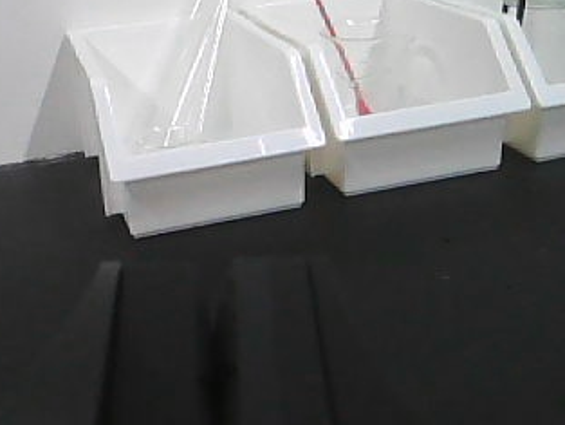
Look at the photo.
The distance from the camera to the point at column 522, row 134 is seventy-two centimetres.
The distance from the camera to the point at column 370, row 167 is sixty-seven centimetres.
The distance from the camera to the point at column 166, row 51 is seventy-eight centimetres.
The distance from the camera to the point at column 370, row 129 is sixty-three centimetres.
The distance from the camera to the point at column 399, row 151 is sixty-seven centimetres.
